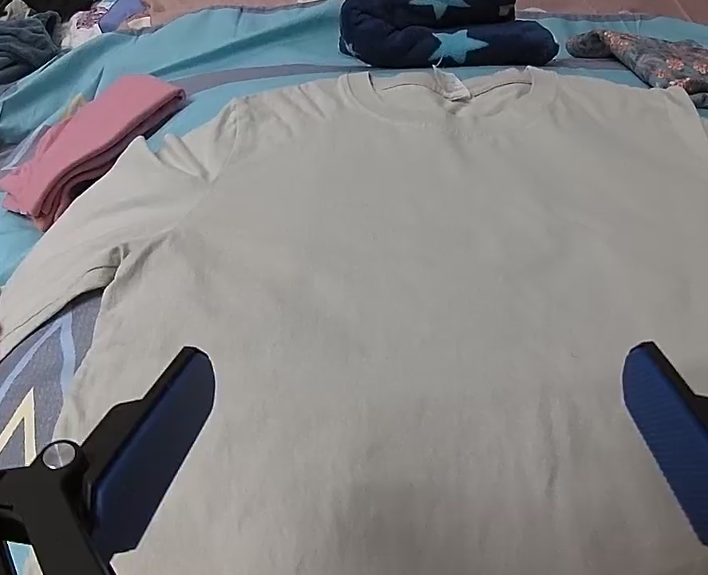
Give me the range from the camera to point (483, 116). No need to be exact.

Somewhere near 35 centimetres.

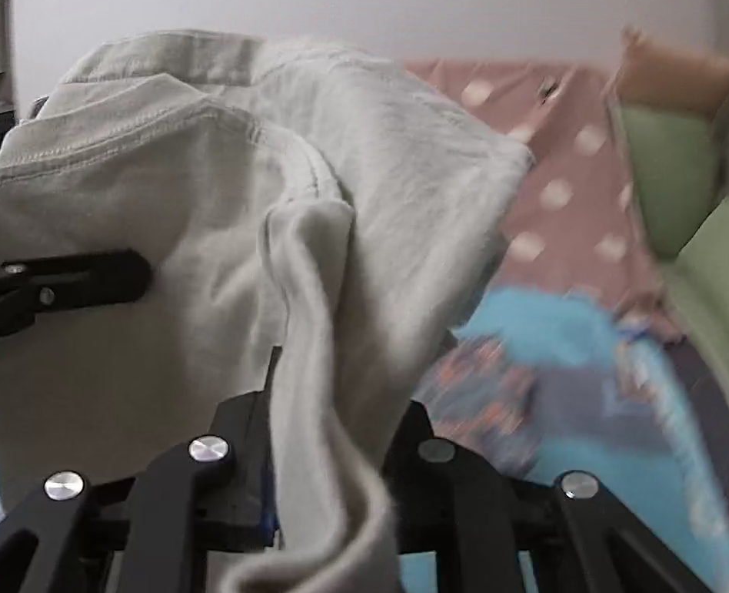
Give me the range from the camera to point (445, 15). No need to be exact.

Somewhere near 116 centimetres.

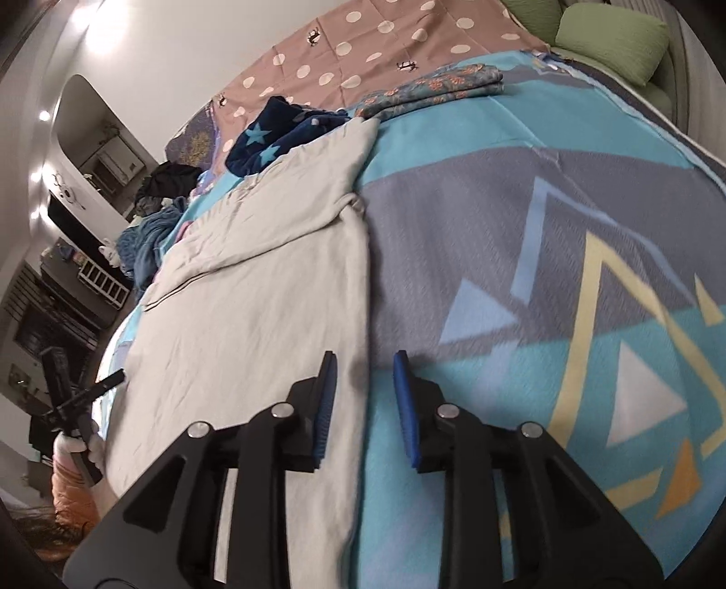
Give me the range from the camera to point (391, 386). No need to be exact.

Somewhere near 12 centimetres.

